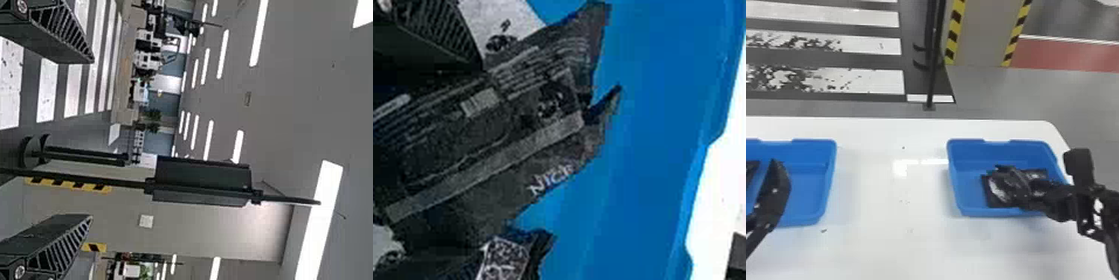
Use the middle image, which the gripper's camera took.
Query: Out of the spot at (721, 260) and the black packet at (470, 145), which is closer in?
Result: The black packet at (470, 145).
Query: Which of these two is further from the camera: the spot at (505, 173), the spot at (737, 117)?
Result: The spot at (737, 117).
Query: Compute the norm of the vector from the spot at (689, 76) to the black packet at (470, 145). I need it in cm.
Result: About 18.6 cm.
Query: Which is closer: the spot at (694, 75), the spot at (513, 147)?
Result: The spot at (513, 147).
Query: What's the camera's distance to the spot at (487, 267) in cm?
Result: About 20.0 cm.
Query: I want to know how far the spot at (689, 76) is from the camera. I need it in cm.
Result: About 28.4 cm.
Query: Checking: how far is the spot at (737, 117) from the spot at (505, 173) in cm?
Result: About 33.7 cm.
